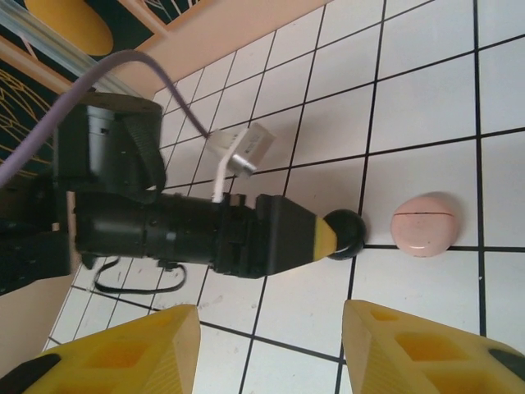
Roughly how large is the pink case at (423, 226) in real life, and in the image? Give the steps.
True size ≈ 5.1 cm
Edge pixels: (416, 196), (431, 256)
Size in the image = sqrt((431 - 416)^2 + (256 - 196)^2) = 62 px
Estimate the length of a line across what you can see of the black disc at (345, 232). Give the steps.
True size ≈ 4.4 cm
Edge pixels: (343, 209), (349, 257)
Size in the image = sqrt((349 - 343)^2 + (257 - 209)^2) = 48 px
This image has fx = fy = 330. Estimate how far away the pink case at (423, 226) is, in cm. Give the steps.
Depth = focal length * true size / size in the image = 330 * 5.1 / 62 = 27.1 cm
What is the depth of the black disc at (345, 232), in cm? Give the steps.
Depth = focal length * true size / size in the image = 330 * 4.4 / 48 = 30.3 cm
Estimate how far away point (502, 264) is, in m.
0.23
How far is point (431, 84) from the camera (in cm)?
32.7
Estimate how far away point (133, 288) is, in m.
0.51
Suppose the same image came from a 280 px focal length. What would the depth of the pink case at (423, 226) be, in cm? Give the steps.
Depth = focal length * true size / size in the image = 280 * 5.1 / 62 = 23.0 cm
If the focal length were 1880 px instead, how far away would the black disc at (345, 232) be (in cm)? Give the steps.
Depth = focal length * true size / size in the image = 1880 * 4.4 / 48 = 172.3 cm
